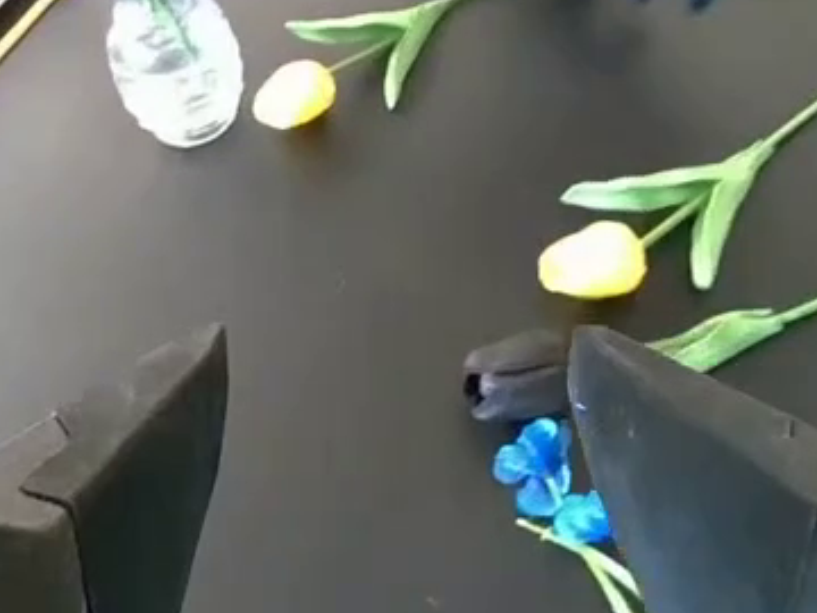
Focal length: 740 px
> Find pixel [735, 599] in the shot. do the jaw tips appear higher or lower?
In the shot, the jaw tips appear higher than pixel [735, 599].
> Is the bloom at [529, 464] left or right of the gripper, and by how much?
Should be 6.1 cm to the right.
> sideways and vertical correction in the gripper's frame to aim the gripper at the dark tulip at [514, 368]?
The in-plane displacement from the gripper axis to the dark tulip at [514, 368] amounts to 5.6 cm to the right and 9.0 cm down.
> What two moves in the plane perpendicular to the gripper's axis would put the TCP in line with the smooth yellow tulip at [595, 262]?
It's 9.8 cm to the right and 6.2 cm down.
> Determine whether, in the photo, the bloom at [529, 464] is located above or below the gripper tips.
In the photo, the bloom at [529, 464] is below the gripper tips.
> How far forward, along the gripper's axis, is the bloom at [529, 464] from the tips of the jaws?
That'd be 13.7 cm.
